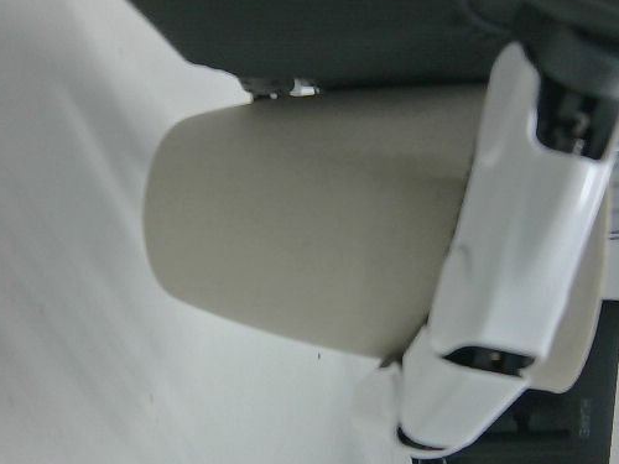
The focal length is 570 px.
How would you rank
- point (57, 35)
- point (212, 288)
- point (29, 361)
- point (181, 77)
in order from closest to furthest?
point (212, 288) → point (29, 361) → point (57, 35) → point (181, 77)

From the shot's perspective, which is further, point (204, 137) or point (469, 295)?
point (204, 137)

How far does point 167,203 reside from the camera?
0.137 m

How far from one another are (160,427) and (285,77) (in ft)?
0.701

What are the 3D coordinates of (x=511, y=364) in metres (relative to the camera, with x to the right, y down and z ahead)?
(0.029, 0.019, 0.079)

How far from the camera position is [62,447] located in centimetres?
21.2

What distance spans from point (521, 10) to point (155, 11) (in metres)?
0.051

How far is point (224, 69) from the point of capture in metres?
0.100

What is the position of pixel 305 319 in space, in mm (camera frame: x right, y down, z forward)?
(-1, 19, 124)

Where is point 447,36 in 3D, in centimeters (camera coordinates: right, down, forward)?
(2.1, -2.9, 8.5)

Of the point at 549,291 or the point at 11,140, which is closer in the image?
the point at 549,291

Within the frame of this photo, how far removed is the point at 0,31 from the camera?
20.2 cm

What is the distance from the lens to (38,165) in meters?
0.213

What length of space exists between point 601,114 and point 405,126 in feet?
0.162

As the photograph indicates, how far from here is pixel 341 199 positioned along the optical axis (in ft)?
0.371

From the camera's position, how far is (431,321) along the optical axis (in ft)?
0.281

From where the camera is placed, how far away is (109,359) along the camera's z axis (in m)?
0.240

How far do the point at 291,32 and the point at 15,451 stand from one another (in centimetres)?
17.5

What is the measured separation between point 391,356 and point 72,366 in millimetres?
149

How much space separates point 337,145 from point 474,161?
0.044m

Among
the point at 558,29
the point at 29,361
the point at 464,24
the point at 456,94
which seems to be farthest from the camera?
the point at 29,361

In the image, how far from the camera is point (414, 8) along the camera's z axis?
77mm

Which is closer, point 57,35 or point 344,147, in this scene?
point 344,147
